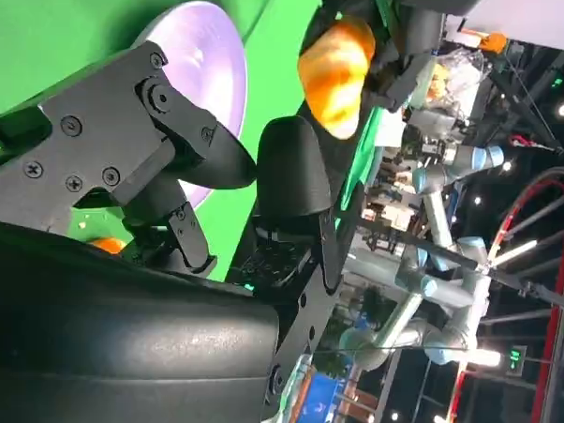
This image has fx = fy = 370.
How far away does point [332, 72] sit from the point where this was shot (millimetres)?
245mm
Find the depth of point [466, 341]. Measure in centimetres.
112.3cm
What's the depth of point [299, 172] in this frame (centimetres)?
11.2cm
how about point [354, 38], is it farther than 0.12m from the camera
yes
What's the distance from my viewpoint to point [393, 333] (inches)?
46.9in
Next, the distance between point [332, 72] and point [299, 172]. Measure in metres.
0.158m
